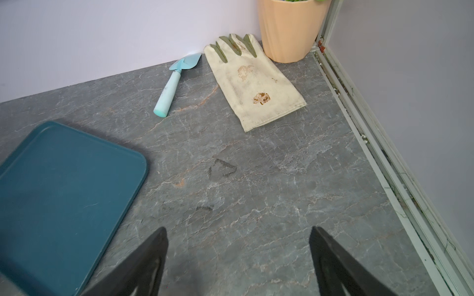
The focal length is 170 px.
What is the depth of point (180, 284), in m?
0.223
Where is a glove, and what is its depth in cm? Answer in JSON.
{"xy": [262, 96], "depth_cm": 33.2}
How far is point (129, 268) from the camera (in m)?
0.069
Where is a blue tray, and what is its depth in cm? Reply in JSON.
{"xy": [71, 178], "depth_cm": 31.2}
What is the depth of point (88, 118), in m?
0.379
